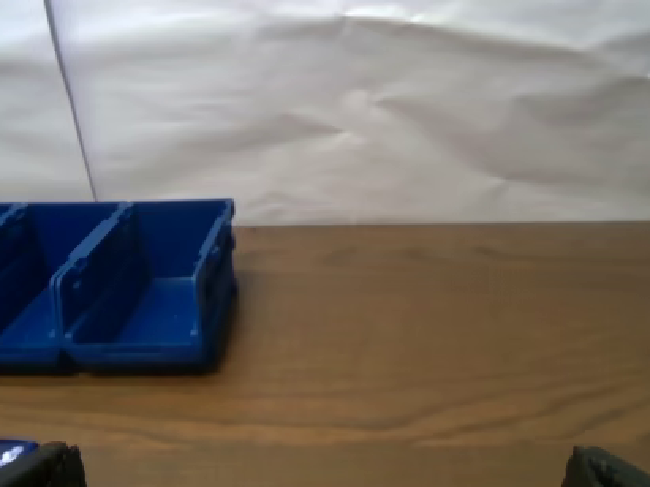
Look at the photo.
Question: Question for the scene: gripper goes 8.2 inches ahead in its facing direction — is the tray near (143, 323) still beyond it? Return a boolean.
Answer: True

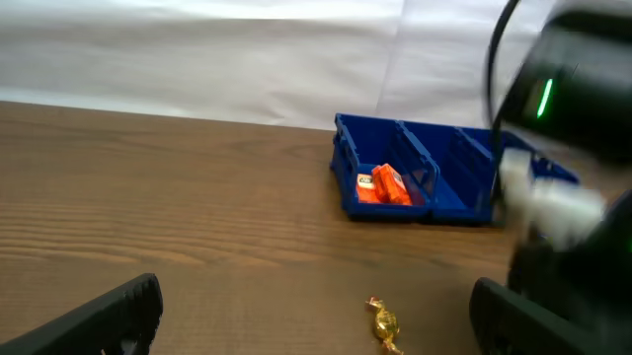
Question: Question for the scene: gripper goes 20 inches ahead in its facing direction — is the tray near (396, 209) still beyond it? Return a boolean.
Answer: False

